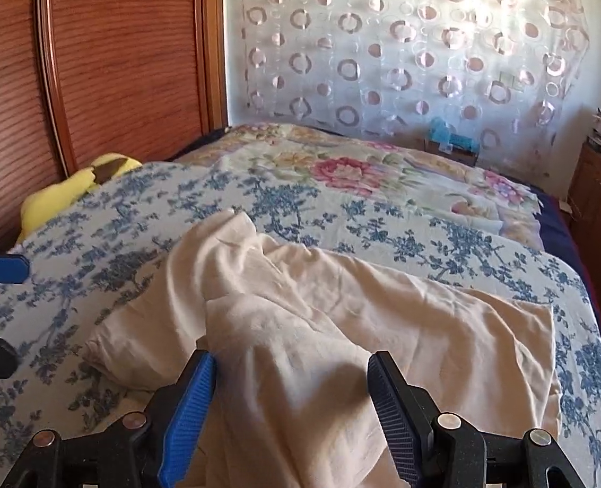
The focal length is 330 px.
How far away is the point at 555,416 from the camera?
0.418ft

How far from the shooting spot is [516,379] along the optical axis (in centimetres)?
15.4

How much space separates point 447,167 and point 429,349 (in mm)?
1181

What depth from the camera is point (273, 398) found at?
9.4 centimetres

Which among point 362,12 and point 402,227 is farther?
point 362,12

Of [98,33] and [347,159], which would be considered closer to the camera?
[98,33]

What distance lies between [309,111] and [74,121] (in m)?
1.580

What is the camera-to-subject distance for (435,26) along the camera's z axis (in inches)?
58.04

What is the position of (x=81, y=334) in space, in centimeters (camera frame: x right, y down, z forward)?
(-15.6, 6.1, 19.0)

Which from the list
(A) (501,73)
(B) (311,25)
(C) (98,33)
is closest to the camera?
(C) (98,33)

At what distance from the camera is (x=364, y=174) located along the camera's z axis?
1087 millimetres

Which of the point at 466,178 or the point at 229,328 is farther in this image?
the point at 466,178

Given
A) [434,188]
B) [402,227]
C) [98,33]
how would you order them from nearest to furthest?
[402,227], [98,33], [434,188]

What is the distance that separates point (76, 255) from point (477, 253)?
0.377 m

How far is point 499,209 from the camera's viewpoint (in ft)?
3.103

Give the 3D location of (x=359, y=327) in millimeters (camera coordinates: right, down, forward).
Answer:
(36, 50, 194)

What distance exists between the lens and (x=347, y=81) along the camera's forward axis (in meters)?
1.861

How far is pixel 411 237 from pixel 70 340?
0.292 m

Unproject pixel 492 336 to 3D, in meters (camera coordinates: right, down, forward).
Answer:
(0.128, 0.058, 0.184)

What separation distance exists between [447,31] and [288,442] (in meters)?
2.072

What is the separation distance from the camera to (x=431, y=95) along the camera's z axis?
1713 millimetres

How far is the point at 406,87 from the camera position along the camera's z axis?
1.746 m

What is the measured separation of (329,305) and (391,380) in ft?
0.395
